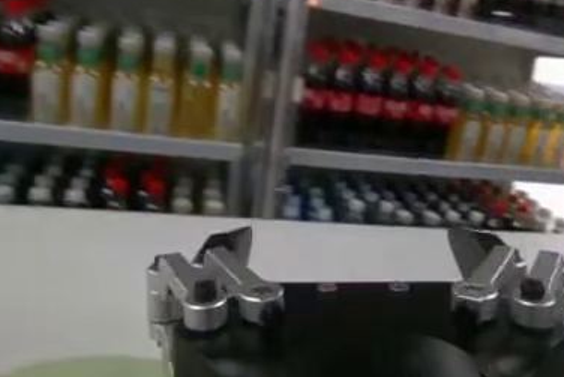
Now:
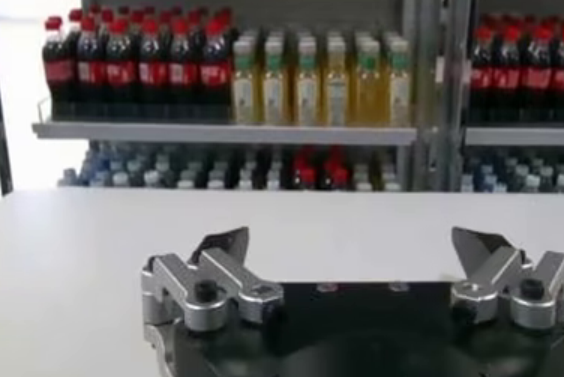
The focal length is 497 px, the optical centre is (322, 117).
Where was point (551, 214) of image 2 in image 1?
[347, 246]
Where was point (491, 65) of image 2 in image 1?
[325, 86]
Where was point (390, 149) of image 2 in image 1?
[221, 164]
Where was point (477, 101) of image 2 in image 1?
[309, 121]
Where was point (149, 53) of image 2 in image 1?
out of view
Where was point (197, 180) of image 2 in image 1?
out of view
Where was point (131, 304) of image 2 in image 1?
out of view
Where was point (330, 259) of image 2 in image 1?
[68, 299]
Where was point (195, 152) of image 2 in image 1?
out of view
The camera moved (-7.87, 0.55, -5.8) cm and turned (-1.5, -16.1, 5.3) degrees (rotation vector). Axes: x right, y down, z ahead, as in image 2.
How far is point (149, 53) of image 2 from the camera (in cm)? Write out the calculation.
In image 1: out of view, so can't triangulate
Estimated depth ≈ 112.5 cm
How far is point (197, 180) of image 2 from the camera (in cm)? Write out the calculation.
In image 1: out of view, so can't triangulate
Estimated depth ≈ 125.6 cm
